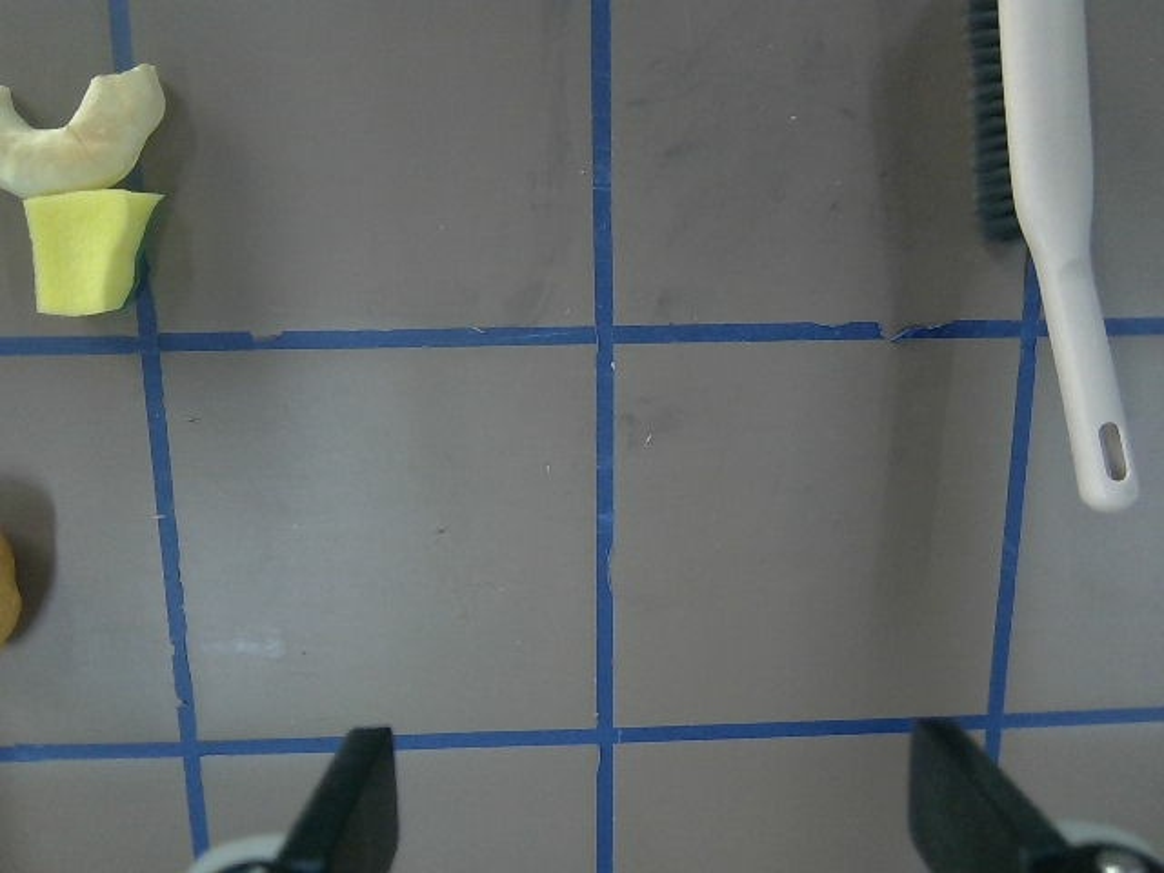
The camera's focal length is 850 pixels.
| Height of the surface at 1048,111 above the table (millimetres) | 51 |
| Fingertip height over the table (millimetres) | 313 |
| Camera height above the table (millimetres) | 459 |
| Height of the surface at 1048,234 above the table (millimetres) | 54 |
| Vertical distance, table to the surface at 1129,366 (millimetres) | 0 |
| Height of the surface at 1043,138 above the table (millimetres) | 52 |
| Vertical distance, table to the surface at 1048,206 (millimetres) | 54 |
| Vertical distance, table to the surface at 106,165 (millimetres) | 24 |
